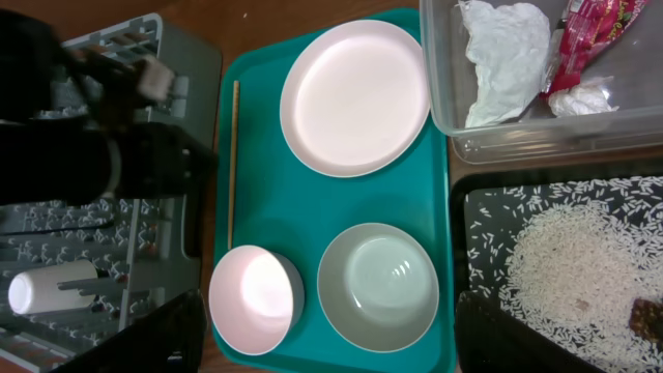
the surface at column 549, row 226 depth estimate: 0.301 meters
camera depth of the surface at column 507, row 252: 0.314 meters
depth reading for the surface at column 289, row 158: 0.435 meters
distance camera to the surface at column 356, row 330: 0.344 meters
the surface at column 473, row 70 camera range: 0.332 meters
